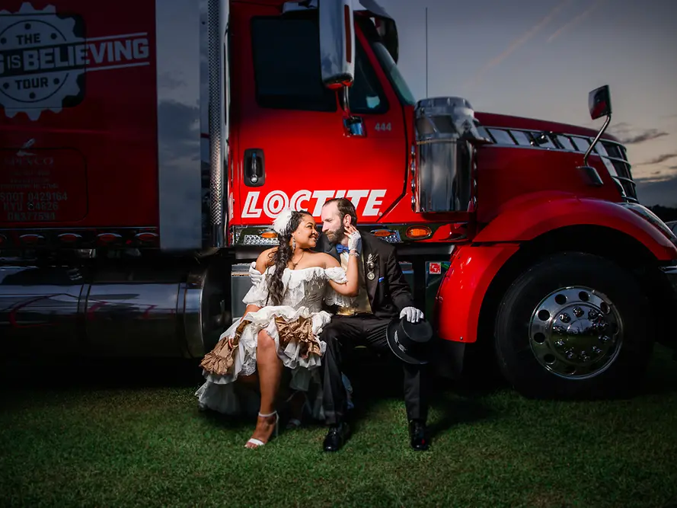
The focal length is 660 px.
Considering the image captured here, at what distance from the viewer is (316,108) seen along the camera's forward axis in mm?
4123

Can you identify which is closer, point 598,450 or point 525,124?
point 598,450

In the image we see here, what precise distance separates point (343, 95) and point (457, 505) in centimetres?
237

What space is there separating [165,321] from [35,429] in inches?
37.5

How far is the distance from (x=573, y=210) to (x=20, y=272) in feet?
11.7

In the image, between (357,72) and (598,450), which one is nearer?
(598,450)

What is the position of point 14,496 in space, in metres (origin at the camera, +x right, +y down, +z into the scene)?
(-1.39, 1.04, 2.79)

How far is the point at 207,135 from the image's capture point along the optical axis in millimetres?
4028

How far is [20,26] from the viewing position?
4.03 metres

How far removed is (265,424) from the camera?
3411 mm

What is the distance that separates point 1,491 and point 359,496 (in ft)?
5.15

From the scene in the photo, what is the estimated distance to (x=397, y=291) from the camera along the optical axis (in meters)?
3.77

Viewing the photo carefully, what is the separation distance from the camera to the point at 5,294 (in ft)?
14.0

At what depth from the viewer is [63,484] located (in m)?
2.94

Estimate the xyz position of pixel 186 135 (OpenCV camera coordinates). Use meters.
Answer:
(-0.93, -0.73, 3.99)

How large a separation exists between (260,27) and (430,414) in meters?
2.60

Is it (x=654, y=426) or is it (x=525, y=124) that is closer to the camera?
(x=654, y=426)

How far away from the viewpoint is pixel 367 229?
13.6 feet

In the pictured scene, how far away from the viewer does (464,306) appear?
3872mm

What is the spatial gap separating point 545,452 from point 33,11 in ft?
12.8

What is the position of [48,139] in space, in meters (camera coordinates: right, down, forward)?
(-1.79, -0.71, 4.02)
